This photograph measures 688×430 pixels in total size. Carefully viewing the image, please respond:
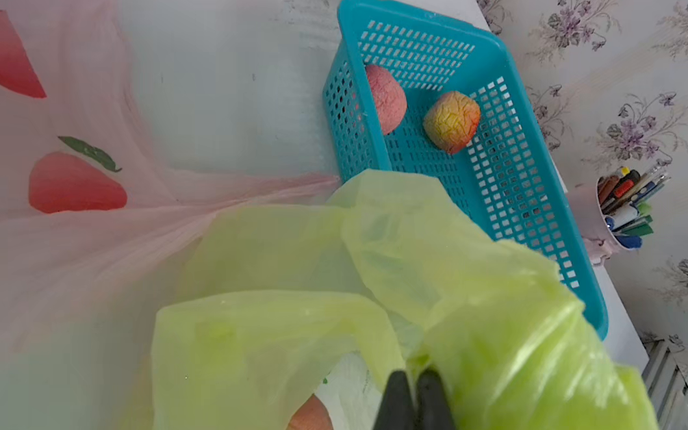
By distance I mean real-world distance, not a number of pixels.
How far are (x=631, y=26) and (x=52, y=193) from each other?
2.480ft

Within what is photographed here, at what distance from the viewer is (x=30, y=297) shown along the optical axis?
0.306m

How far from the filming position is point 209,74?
408 mm

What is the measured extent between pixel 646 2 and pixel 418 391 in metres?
0.753

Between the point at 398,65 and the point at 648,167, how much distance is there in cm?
48.3

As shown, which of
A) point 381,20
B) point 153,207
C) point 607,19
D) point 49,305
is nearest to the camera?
point 49,305

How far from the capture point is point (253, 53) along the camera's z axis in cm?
44.1

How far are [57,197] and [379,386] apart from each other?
269 mm

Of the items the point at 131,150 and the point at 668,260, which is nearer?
the point at 131,150

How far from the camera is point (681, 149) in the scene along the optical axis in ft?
1.995

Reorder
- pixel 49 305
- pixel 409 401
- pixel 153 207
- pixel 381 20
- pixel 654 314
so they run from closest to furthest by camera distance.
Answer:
pixel 409 401 < pixel 49 305 < pixel 153 207 < pixel 381 20 < pixel 654 314

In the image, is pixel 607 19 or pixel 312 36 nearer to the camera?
pixel 312 36

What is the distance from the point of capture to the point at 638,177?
510mm

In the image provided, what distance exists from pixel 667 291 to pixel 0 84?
2.894ft

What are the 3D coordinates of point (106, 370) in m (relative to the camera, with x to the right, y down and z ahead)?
(-0.142, 0.086, 0.316)

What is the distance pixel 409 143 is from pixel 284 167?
168 millimetres

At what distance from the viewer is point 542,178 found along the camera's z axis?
1.599ft

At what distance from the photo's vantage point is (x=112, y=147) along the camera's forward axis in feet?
1.150

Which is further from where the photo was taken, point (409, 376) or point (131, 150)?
point (131, 150)

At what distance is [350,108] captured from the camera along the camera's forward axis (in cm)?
40.1

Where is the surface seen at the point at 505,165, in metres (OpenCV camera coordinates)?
(0.205, -0.059, 0.525)

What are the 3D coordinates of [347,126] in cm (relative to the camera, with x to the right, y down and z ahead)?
(0.6, -7.9, 41.0)

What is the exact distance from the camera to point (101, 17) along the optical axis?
373 millimetres
